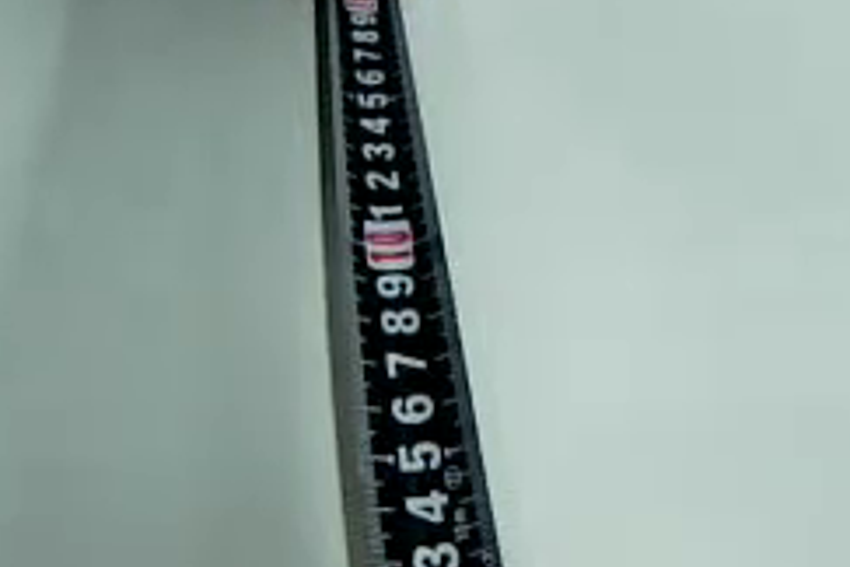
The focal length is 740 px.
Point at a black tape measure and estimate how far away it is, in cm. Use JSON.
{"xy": [425, 533], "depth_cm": 13.1}
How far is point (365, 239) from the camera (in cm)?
16.6
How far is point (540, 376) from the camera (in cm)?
16.0
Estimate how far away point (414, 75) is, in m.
0.210
